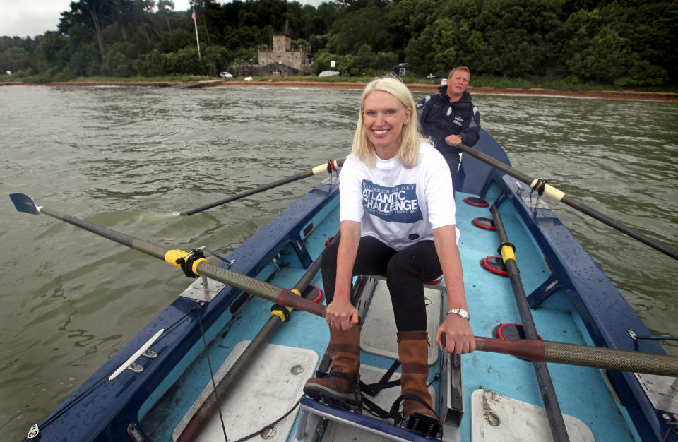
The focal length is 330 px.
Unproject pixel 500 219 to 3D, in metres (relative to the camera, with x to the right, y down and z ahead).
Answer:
(1.81, -0.01, 3.69)

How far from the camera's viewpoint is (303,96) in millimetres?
28844

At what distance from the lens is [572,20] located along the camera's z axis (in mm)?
40812

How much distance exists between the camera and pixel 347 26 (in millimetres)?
60188

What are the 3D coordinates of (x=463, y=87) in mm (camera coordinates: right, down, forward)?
(1462, -1562, 3855)

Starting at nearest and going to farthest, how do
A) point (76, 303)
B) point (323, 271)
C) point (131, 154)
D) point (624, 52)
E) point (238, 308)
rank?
point (323, 271) → point (238, 308) → point (76, 303) → point (131, 154) → point (624, 52)

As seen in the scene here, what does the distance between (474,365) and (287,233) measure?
65.7 inches

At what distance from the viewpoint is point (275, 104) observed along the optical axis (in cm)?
2225

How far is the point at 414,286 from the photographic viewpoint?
154 centimetres

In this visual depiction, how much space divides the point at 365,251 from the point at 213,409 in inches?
44.1

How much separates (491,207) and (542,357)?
129 inches

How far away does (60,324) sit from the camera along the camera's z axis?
10.3 feet

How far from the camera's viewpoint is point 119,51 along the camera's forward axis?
212 ft

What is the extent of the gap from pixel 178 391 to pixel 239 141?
10.0 meters

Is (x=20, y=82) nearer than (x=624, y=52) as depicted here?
No

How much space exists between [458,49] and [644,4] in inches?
780

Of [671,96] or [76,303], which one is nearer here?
[76,303]

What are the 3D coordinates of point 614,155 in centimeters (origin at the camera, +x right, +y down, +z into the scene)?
(834, -198, 996)

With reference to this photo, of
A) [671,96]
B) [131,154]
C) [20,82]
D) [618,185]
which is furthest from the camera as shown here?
[20,82]

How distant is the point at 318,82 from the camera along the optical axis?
42.5 m

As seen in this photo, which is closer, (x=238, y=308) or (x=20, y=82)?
(x=238, y=308)

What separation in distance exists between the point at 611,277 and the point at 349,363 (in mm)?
4089

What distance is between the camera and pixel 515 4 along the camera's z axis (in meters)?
43.5
